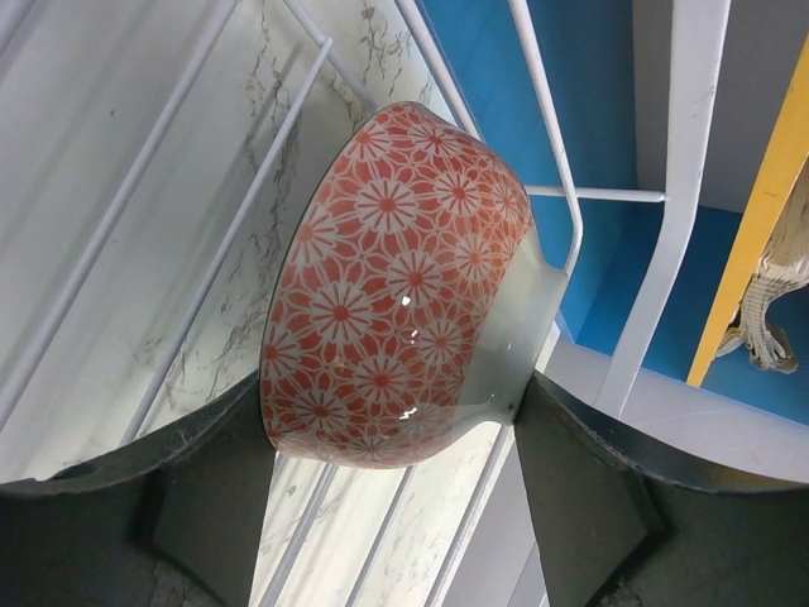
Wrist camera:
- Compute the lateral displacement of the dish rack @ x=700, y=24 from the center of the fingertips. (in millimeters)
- Right by 64 millimeters.
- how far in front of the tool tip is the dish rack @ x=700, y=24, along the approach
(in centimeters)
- 2.9 centimeters.
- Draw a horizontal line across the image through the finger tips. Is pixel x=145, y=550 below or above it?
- Below.
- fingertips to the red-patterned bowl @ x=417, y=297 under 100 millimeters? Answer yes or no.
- Yes.
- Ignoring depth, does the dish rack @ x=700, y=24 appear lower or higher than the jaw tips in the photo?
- Higher.
